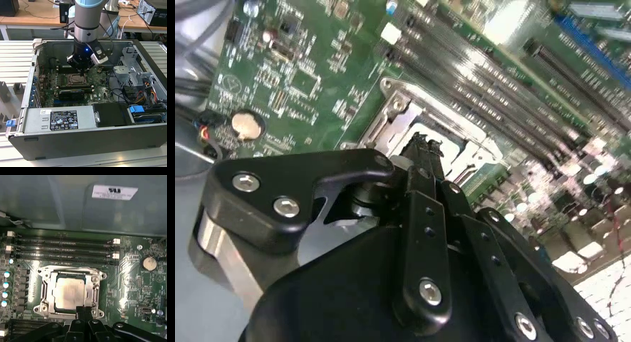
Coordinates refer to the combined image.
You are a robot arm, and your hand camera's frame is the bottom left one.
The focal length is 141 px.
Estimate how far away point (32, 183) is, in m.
0.101
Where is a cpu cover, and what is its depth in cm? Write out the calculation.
Position in the image: (96, 285)
Edge pixels: (41, 291), (99, 294)
Apparent size = sqrt((99 - 41)**2 + (294 - 291)**2) = 58 px
Real size ~ 8.3 cm
Distance = focal length * real size / apparent size = 141 * 8.3 / 58 = 20.2 cm
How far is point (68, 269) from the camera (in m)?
0.204
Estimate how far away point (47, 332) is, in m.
0.097
